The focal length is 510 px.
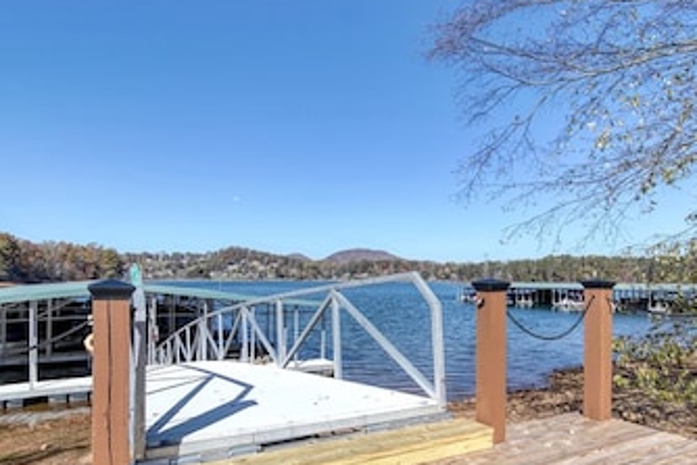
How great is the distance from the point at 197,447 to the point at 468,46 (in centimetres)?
365

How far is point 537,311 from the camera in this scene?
47932mm

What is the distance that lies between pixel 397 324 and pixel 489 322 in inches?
1014

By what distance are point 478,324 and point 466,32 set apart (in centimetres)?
233

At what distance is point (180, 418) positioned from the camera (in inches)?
148

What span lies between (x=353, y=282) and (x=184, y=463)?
7.08ft

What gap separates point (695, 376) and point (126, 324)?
3.68 meters

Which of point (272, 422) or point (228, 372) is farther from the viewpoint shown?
point (228, 372)

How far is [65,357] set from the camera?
14.1m

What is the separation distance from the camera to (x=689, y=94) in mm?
3411

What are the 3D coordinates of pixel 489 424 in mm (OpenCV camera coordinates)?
(1036, 1448, 3636)

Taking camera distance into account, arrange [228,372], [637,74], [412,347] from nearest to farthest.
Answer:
[637,74] < [228,372] < [412,347]

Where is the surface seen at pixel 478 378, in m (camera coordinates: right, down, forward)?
(0.98, 1.14, 3.77)

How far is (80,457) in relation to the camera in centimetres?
677

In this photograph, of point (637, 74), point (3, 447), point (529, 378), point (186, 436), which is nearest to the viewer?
point (186, 436)

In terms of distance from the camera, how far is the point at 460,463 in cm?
325

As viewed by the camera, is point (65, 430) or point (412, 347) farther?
point (412, 347)

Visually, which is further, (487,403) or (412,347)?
(412,347)

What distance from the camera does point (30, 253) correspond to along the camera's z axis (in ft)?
225

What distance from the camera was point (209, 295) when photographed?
12.0m

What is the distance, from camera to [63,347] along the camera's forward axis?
15.5 metres

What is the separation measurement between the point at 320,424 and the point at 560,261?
7.24ft

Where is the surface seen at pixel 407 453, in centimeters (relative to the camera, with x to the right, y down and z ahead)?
(39, 148, 320)
